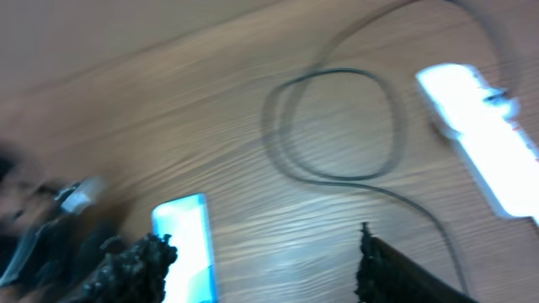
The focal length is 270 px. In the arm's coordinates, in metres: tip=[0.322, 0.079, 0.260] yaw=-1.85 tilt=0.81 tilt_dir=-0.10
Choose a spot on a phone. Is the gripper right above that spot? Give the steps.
Phone: pixel (180, 219)
Where the gripper would land: (307, 252)
Offset right in the image: about -0.177 m
Offset up in the image: about 0.044 m
Image right, in the arm's axes = (cos(yaw), sin(yaw)) = (cos(-1.85), sin(-1.85)) = (-0.276, -0.961)
Image up, in the arm's axes = (-sin(yaw), cos(yaw)) = (0.961, -0.276)
Move = offset right * image right + offset up * image up = -0.177 * (-0.276, -0.961) + 0.044 * (0.961, -0.276) = (0.091, 0.158) m
Target = tip + move = (0.322, 0.079) + (0.091, 0.158) = (0.413, 0.237) m
Length of the move = sqrt(0.091^2 + 0.158^2) = 0.182 m
Lined up (within 0.02 m)? 0.182 >= 0.02, so no
